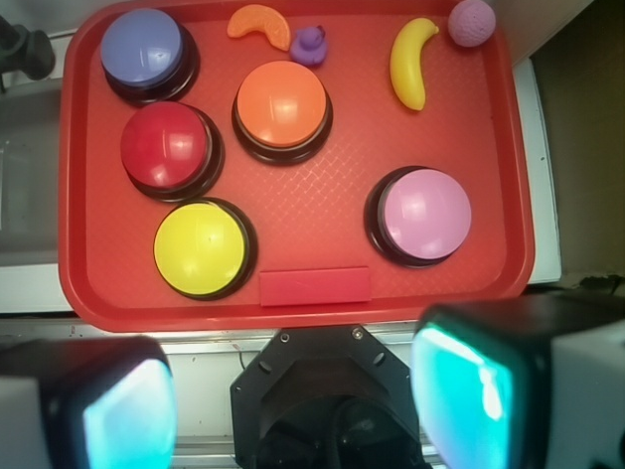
[INFO] the point at x=184, y=382 distance from viewpoint: 27.4 centimetres
[INFO] camera range to the point at x=461, y=74: 30.6 centimetres
[INFO] straight-line distance the point at x=539, y=223 to the point at x=184, y=382: 35.4 centimetres
[INFO] est. distance the point at x=546, y=255 to the point at x=170, y=343: 35.3 centimetres
[INFO] the point at x=539, y=223 camera depth: 30.5 centimetres
[INFO] estimated depth of the point at x=546, y=12: 25.4 centimetres
